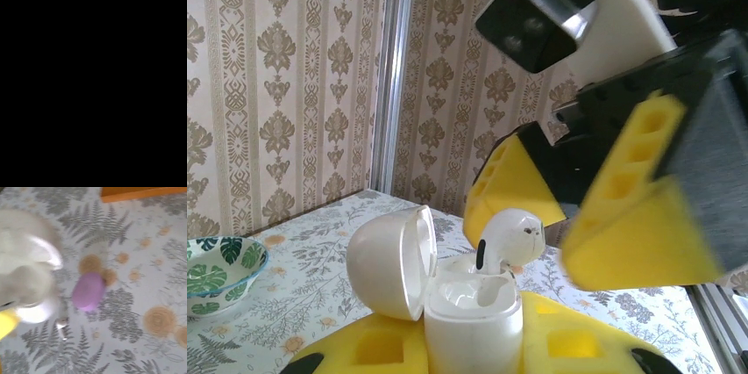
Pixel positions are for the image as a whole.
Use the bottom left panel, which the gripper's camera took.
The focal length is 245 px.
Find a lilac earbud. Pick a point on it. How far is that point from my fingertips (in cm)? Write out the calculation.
Where the fingertips would meet: at (98, 359), depth ≈ 9.3 cm
Lilac earbud: at (89, 290), depth ≈ 36.2 cm
Ahead = object depth - fingertip depth = 36.2 - 9.3 = 26.9 cm
Right of the fingertips ≈ -1.0 cm
Down from the fingertips ≈ -0.1 cm
Straight-line distance = √(ahead² + right² + down²) = √(26.9² + (-1.0)² + (-0.1)²) = 26.9 cm
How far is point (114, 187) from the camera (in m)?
0.446
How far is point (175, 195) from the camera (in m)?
0.408
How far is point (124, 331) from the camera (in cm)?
34.0
